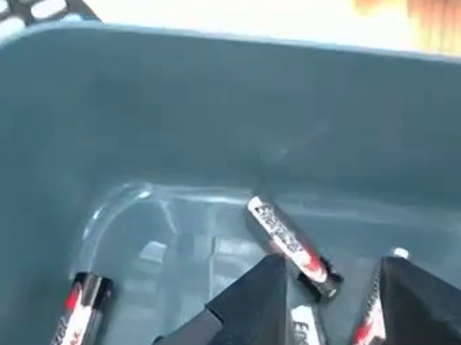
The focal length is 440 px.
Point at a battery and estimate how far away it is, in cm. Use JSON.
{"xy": [72, 341], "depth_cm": 15.1}
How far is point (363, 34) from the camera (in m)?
0.23
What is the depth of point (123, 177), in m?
0.18
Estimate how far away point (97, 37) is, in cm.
13.3
